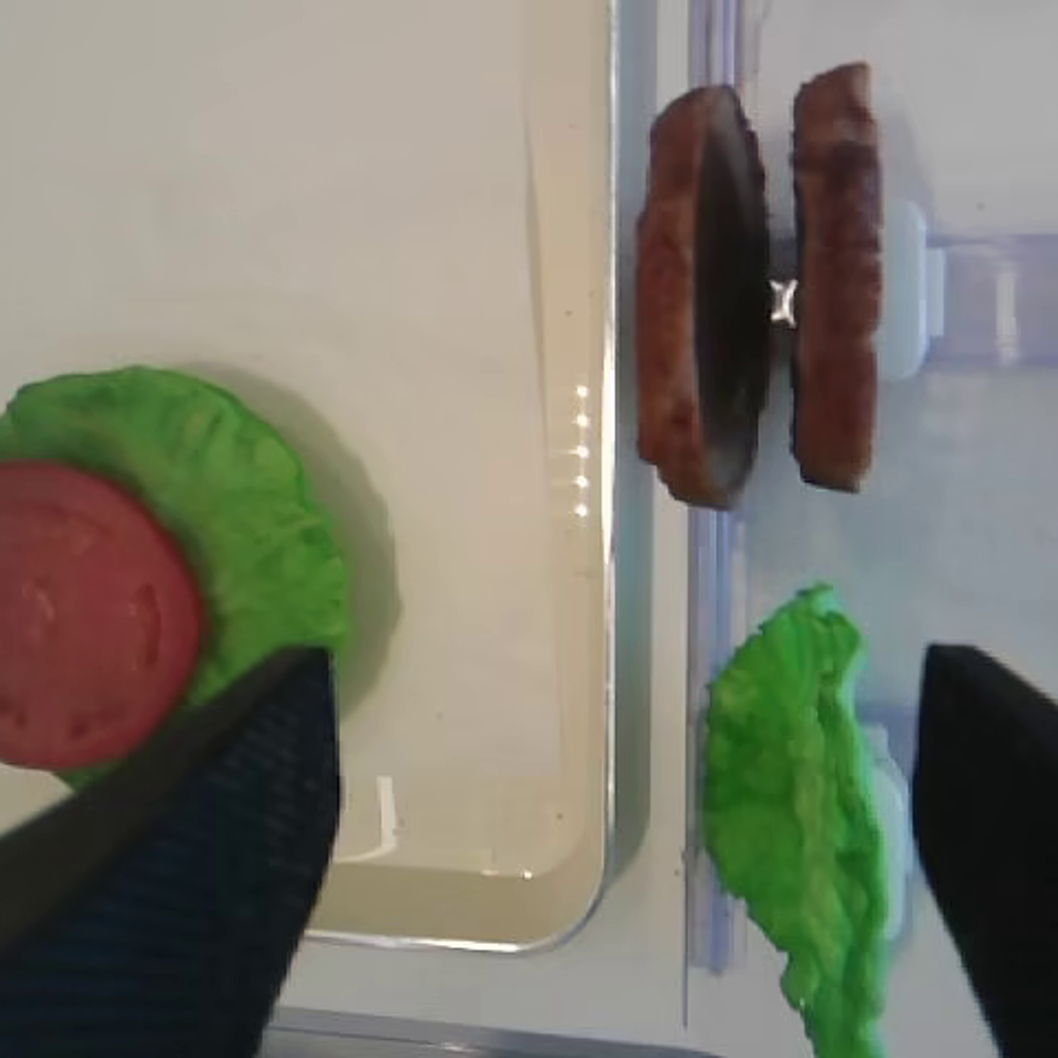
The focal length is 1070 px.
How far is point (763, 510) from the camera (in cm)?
29.3
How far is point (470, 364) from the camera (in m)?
0.298
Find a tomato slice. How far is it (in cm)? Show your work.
Pixel: (60, 622)
Edge pixels: (59, 463), (59, 768)
Apparent size = 768 − 463 = 305 px
True size ≈ 8.1 cm
Depth = focal length × true size ÷ apparent size = 1070 × 8.1 ÷ 305 = 28.4 cm
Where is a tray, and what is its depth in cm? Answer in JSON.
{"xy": [336, 210], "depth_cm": 29.8}
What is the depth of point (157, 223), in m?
0.304
